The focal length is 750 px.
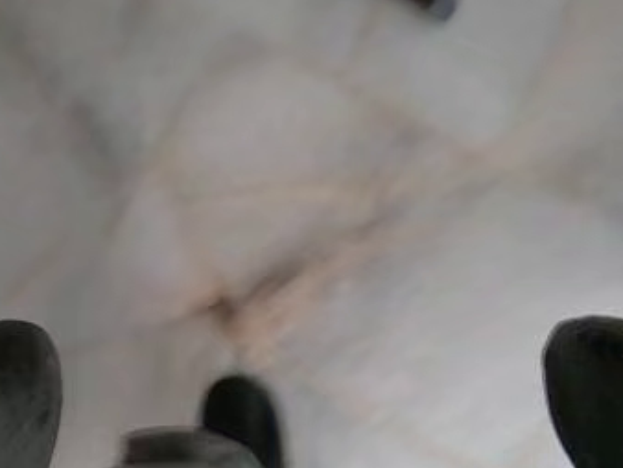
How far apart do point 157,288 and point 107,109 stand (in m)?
0.180

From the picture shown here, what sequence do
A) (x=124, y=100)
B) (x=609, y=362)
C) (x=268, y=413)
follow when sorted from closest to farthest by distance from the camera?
1. (x=609, y=362)
2. (x=268, y=413)
3. (x=124, y=100)

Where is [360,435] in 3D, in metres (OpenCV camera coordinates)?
(0.041, 0.171, 0.626)

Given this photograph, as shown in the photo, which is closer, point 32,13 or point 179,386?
point 179,386

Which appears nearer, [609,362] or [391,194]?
[609,362]

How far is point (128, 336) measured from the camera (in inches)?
25.34

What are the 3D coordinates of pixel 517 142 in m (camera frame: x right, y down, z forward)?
(0.171, -0.076, 0.660)

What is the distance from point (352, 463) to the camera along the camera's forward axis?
62.3 cm

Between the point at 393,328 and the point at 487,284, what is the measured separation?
3.38 inches

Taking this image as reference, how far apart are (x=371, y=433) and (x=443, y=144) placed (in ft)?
0.833

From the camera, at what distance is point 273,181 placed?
660mm

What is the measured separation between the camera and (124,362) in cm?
64.0

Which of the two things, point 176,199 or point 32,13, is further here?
point 32,13

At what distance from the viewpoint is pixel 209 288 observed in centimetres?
64.7

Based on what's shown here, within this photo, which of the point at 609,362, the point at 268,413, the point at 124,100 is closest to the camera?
the point at 609,362

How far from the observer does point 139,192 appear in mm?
665

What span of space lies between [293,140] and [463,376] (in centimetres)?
24.9

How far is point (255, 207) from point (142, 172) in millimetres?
109

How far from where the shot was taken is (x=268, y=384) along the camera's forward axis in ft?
2.081

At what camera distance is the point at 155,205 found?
66.1cm

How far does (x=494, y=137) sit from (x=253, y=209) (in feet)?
0.699

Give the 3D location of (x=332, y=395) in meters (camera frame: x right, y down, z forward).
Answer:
(0.018, 0.138, 0.632)

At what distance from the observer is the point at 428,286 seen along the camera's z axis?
64.3 centimetres
